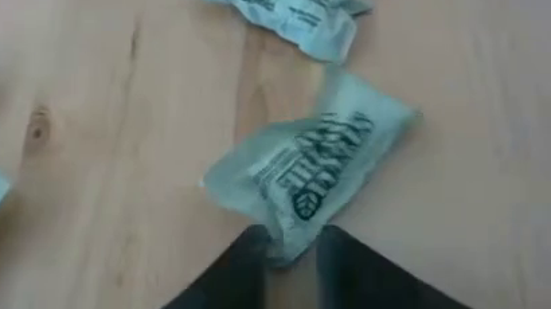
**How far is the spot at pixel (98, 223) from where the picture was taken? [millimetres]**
117

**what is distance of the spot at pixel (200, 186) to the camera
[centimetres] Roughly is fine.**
12

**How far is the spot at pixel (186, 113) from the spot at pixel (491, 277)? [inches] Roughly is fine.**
4

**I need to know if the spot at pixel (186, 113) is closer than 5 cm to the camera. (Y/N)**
N

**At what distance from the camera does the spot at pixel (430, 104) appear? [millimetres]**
125

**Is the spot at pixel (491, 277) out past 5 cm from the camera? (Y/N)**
Y

